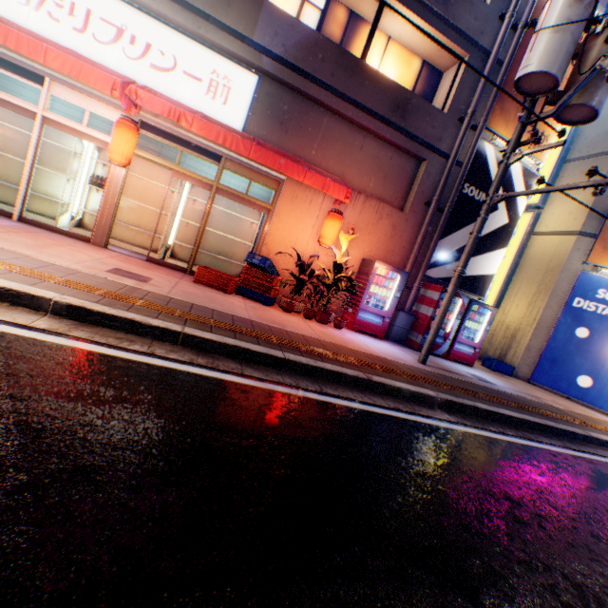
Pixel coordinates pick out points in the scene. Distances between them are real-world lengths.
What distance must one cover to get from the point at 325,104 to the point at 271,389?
25.1 ft

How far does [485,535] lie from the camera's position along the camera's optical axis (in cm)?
237

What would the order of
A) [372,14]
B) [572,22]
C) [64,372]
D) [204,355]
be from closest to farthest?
1. [64,372]
2. [204,355]
3. [572,22]
4. [372,14]

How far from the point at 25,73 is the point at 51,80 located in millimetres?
482

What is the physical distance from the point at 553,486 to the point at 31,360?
5678mm

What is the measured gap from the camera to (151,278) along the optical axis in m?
6.02

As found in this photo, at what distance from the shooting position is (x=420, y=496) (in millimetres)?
2561

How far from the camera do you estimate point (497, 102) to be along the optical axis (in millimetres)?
8930

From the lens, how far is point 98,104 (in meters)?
6.84

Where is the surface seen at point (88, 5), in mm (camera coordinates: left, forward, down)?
(4590, 6484, -6373)

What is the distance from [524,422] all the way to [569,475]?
5.04ft

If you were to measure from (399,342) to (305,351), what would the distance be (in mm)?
5580

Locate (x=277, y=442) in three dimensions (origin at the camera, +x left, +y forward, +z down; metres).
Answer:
(0.22, 2.59, 1.18)

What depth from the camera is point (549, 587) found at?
2076 millimetres

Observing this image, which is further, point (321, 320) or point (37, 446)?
point (321, 320)

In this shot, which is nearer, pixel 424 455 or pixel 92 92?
pixel 424 455

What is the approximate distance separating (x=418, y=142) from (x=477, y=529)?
9.27 meters

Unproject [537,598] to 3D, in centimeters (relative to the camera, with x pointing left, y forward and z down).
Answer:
(-150, 195, 189)

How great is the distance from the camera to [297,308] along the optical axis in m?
8.12

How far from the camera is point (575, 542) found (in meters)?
2.70

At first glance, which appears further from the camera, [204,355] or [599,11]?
[599,11]

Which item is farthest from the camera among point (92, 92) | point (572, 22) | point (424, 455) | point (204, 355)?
point (92, 92)

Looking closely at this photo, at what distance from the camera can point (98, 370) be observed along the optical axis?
268 centimetres
